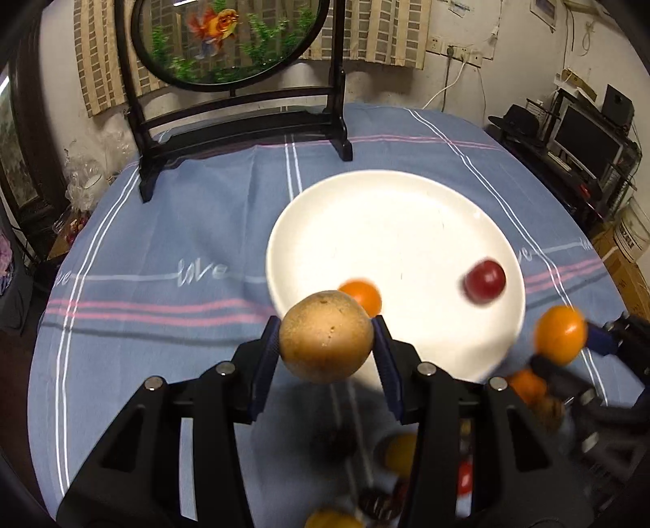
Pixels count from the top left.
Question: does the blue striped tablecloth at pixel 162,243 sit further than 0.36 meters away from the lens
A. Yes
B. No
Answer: B

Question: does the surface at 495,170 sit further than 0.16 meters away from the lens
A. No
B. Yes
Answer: B

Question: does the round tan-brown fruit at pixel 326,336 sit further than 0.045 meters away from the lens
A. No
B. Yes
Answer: B

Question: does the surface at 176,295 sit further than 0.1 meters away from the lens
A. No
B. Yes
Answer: B

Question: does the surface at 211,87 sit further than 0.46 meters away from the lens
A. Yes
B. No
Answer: B

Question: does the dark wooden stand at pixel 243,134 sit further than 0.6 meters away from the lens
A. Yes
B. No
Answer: B

